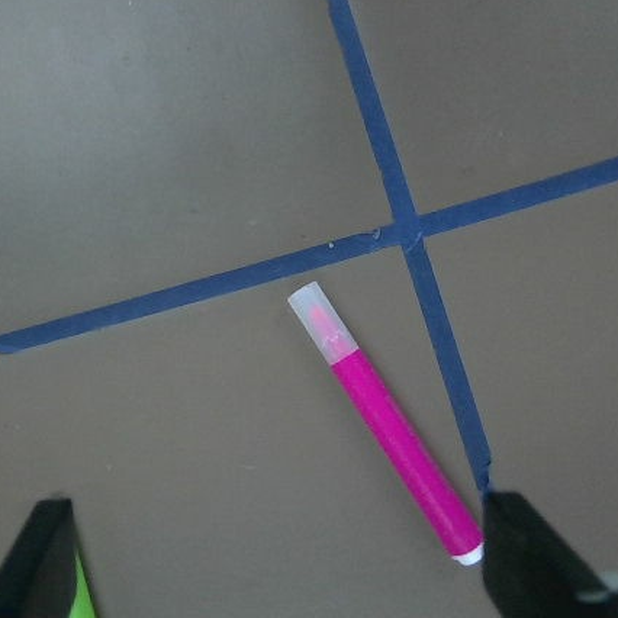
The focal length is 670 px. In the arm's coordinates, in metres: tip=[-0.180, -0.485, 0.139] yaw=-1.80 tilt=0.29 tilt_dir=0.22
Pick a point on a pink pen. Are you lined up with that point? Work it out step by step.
Pink pen: pixel (446, 512)
Where the gripper would land: (296, 447)
Offset right in the image ≈ 0.061 m
Offset up in the image ≈ -0.025 m
Image right, in the arm's axes = (cos(yaw), sin(yaw)) = (cos(-1.80), sin(-1.80)) = (-0.227, -0.974)
Image up, in the arm's axes = (-sin(yaw), cos(yaw)) = (0.974, -0.227)
Move = offset right · image right + offset up · image up = 0.061 · (-0.227, -0.974) + (-0.025) · (0.974, -0.227) = (-0.038, -0.054) m
Goal = tip + move = (-0.180, -0.485) + (-0.038, -0.054) = (-0.218, -0.539) m
Distance to move = √((-0.038)² + (-0.054)²) = 0.066 m
Lined up (within 0.02 m)? 0.066 ≥ 0.02, so no
